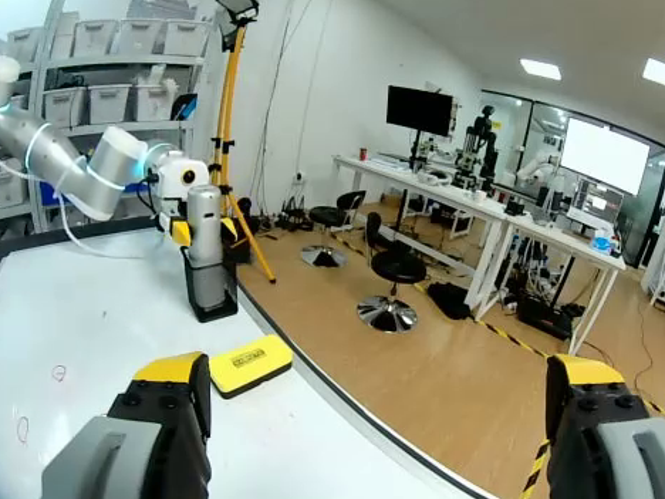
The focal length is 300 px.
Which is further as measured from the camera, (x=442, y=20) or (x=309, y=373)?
(x=442, y=20)

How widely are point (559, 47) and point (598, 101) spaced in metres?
1.999

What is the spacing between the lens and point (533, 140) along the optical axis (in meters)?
4.307

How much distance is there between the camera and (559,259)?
273.4 centimetres

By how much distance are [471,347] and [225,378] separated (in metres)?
1.625

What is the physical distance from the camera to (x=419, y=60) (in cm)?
346.7

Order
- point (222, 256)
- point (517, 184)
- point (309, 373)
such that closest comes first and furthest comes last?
1. point (309, 373)
2. point (222, 256)
3. point (517, 184)

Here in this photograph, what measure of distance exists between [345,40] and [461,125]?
304.9 centimetres

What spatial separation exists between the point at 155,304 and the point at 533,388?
1.716 metres

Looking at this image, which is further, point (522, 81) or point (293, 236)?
point (522, 81)

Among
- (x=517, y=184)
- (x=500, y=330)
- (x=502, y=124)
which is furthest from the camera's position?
(x=502, y=124)

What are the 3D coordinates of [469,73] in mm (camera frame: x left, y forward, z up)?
(-2413, 4362, 3233)

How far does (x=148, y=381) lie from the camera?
0.238 feet

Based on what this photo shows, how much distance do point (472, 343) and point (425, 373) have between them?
437 millimetres

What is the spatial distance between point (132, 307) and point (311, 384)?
320mm

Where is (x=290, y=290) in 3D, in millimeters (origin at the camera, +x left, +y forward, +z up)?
(277, 1935, -268)

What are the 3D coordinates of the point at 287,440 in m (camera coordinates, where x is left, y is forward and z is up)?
(0.056, 0.277, -0.206)

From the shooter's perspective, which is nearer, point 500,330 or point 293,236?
point 500,330

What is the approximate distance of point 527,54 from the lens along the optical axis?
9.222ft

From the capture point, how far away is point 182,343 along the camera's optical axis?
37.8cm

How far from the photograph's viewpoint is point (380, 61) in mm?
3074

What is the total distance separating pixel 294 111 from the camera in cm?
269.4

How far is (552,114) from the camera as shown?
12.911 ft
